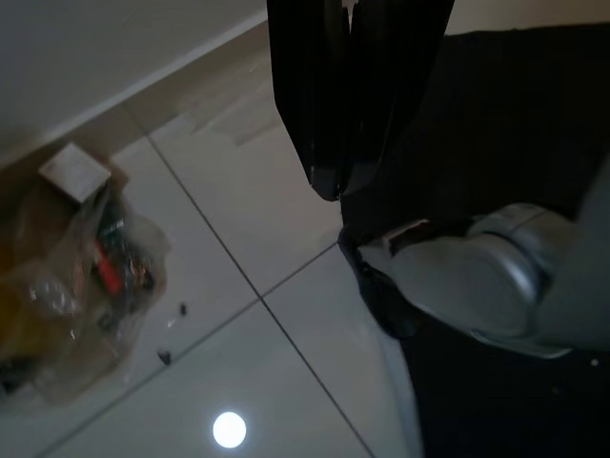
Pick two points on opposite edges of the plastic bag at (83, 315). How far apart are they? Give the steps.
Actual span ≈ 27.5 cm
Endpoints: (83, 204), (83, 388)
Span in the image = 388 - 204 = 184 px
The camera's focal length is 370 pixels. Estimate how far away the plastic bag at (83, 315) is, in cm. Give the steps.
Depth = focal length * actual span / span in the image = 370 * 27.5 / 184 = 55.3 cm
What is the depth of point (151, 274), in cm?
59.1
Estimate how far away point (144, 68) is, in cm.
59.3
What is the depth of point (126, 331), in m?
0.575
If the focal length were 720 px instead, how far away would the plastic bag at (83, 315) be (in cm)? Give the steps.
Depth = focal length * actual span / span in the image = 720 * 27.5 / 184 = 107.6 cm
